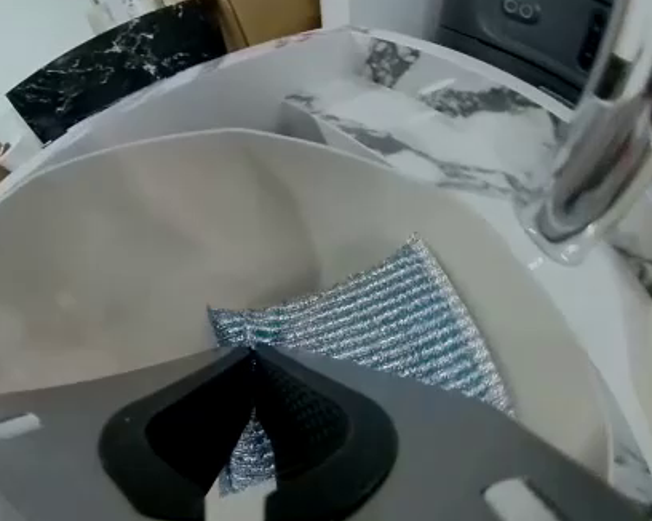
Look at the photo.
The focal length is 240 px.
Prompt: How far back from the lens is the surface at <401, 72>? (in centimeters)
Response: 16.2 centimeters.

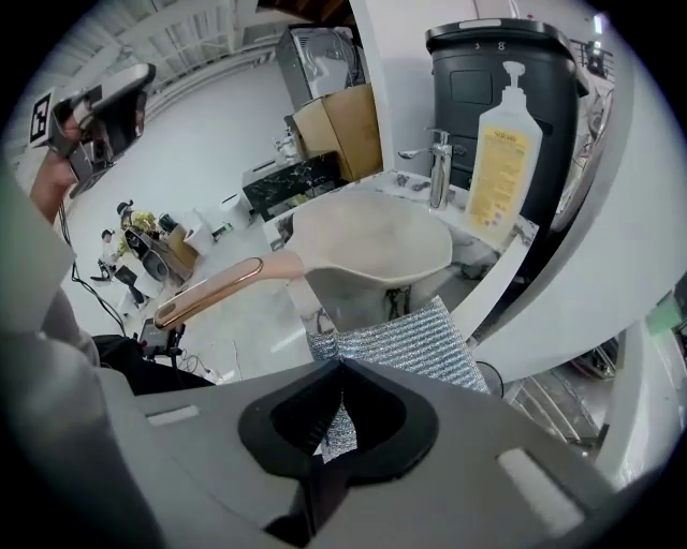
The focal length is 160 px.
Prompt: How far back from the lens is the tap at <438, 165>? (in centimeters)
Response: 27.0 centimeters.

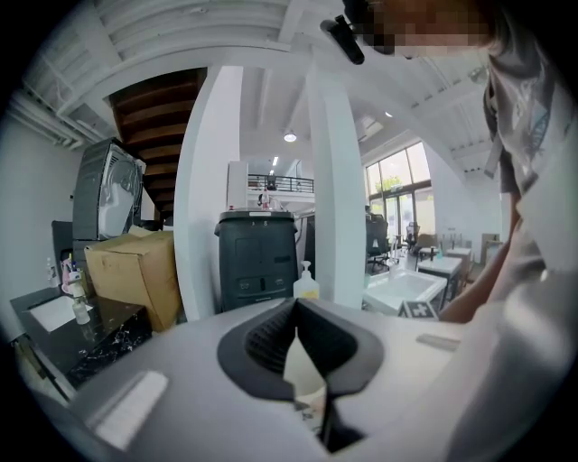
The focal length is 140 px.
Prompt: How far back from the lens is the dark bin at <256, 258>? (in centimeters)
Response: 85.9 centimeters.

